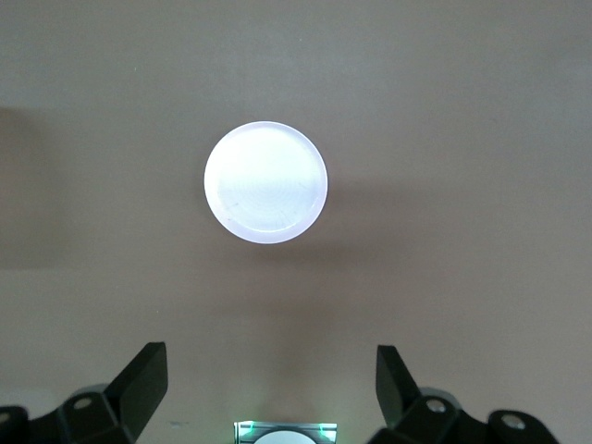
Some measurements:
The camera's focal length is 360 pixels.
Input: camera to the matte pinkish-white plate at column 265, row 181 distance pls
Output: It's roughly 0.553 m from the lens.
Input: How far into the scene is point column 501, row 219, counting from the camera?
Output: It's roughly 0.568 m from the lens.
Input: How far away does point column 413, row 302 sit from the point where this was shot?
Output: I'd say 0.608 m.
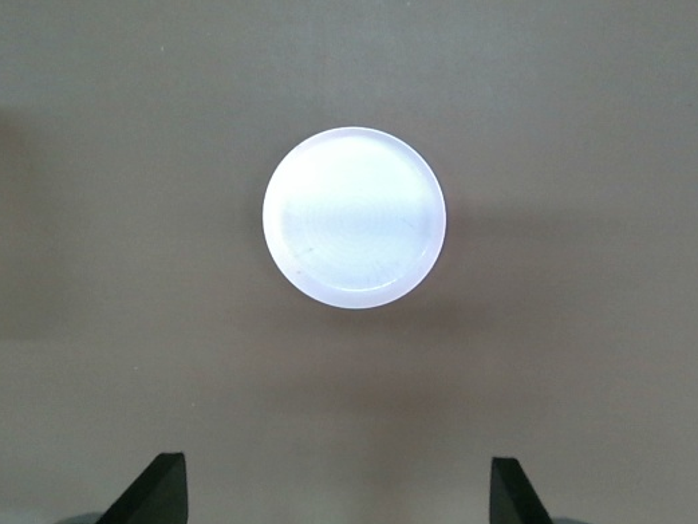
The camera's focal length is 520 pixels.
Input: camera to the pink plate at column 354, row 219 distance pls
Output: It's roughly 0.542 m from the lens.
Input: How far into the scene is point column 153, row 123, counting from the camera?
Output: It's roughly 0.538 m from the lens.
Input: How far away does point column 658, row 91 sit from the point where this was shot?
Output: I'd say 0.484 m.
